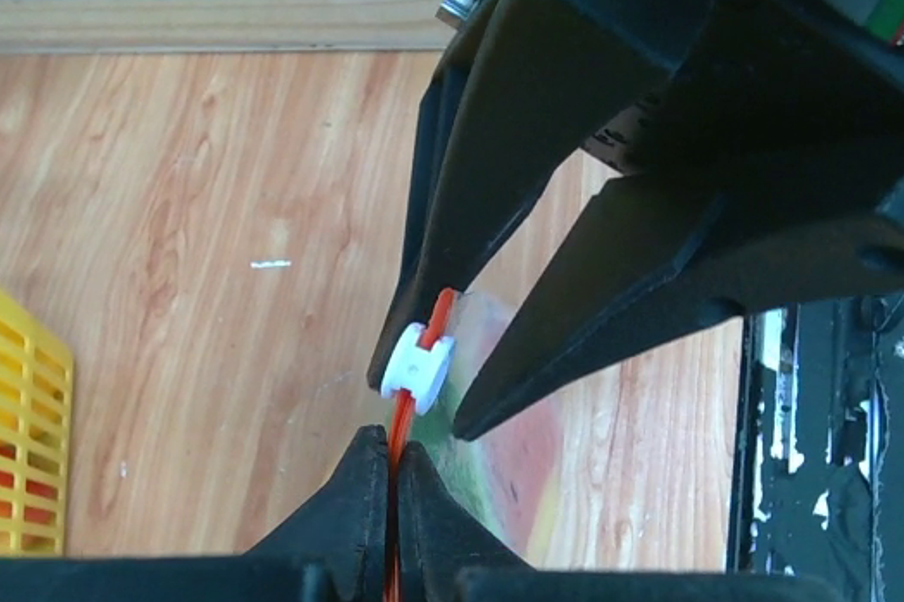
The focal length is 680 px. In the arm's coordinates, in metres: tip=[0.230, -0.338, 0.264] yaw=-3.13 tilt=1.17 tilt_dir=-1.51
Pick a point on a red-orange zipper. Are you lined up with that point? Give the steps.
Red-orange zipper: at (437, 314)
Where the gripper would land, going straight down: (443, 523)
Gap right in the picture ≈ 0.011 m
Gap up in the picture ≈ 0.023 m
Picture right, in the arm's axes = (cos(yaw), sin(yaw)) = (cos(-3.13), sin(-3.13)) = (-1.000, -0.012)
Picture up, in the arm's axes = (-sin(yaw), cos(yaw)) = (0.012, -1.000)
Move = gap right × picture right + gap up × picture up = 0.011 × (-1.000, -0.012) + 0.023 × (0.012, -1.000) = (-0.011, -0.023) m
New position = tip + move = (0.230, -0.338) + (-0.011, -0.023) = (0.219, -0.361) m
Distance to move = √((-0.011)² + (-0.023)²) = 0.025 m
Lined up (within 0.02 m)? 0.025 ≥ 0.02, so no
